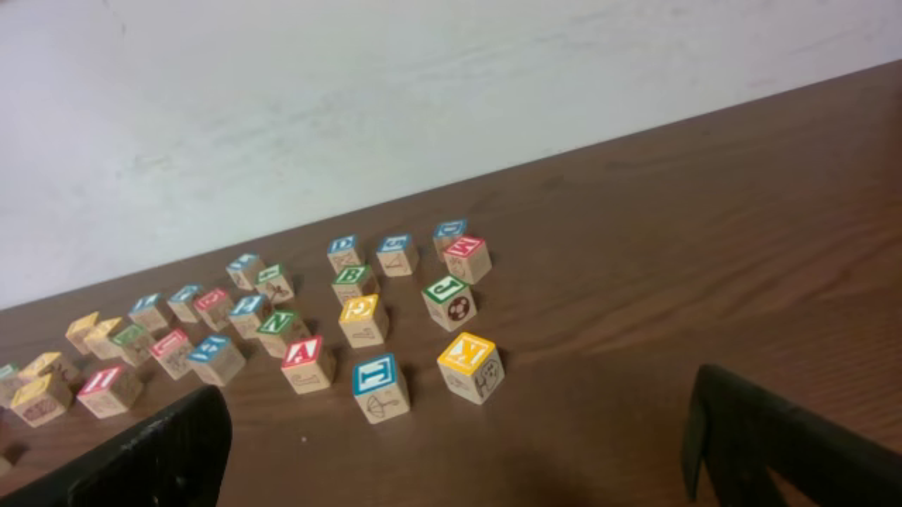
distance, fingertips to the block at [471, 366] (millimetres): 202
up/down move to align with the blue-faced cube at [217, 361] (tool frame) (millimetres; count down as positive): 174
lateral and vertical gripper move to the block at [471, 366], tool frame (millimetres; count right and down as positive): 15, 117
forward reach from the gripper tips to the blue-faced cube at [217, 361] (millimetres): 240
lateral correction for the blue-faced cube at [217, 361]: left
